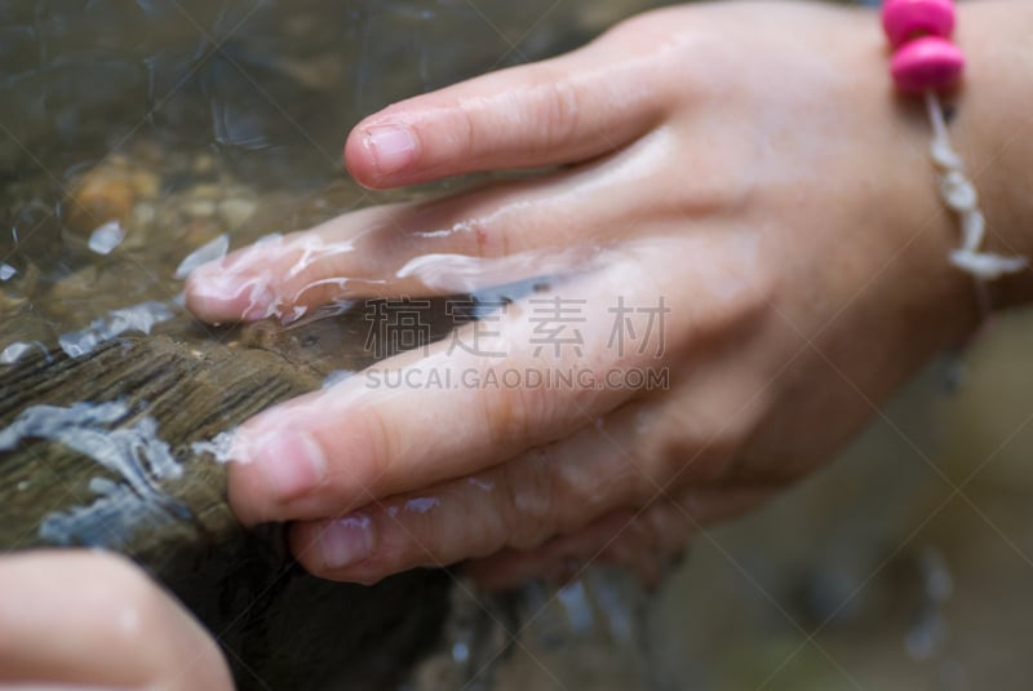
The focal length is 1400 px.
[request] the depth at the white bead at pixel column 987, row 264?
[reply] 19.7 cm or so.
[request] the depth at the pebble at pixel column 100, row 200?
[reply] 18.6 cm or so.
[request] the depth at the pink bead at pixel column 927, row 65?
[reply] 18.6 cm or so.
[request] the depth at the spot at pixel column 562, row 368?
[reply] 16.6 cm or so.
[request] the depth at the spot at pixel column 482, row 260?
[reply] 17.6 cm or so.
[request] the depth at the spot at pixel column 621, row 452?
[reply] 18.1 cm or so.
